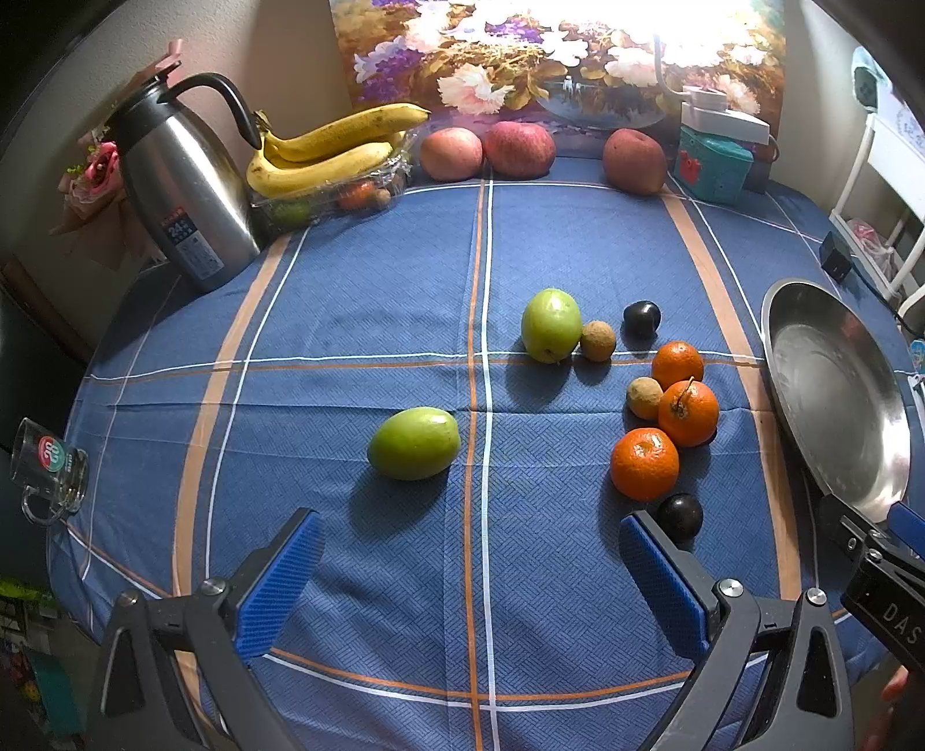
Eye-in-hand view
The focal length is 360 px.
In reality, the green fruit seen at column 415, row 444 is 5.1 cm wide.
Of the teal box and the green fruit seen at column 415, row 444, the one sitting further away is the teal box.
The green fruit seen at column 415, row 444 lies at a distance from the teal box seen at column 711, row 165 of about 43.0 cm.
